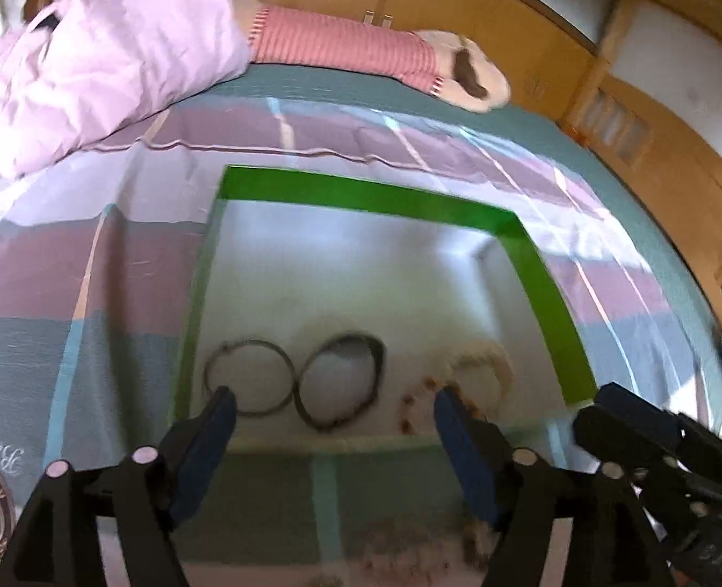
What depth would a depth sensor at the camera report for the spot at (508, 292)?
30.8 cm

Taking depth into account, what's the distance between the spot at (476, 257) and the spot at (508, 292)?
6.0 cm

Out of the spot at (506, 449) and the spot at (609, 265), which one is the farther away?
the spot at (609, 265)

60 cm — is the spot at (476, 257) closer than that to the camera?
yes

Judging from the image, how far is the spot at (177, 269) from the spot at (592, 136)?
172.5 cm

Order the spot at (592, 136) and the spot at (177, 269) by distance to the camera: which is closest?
the spot at (177, 269)

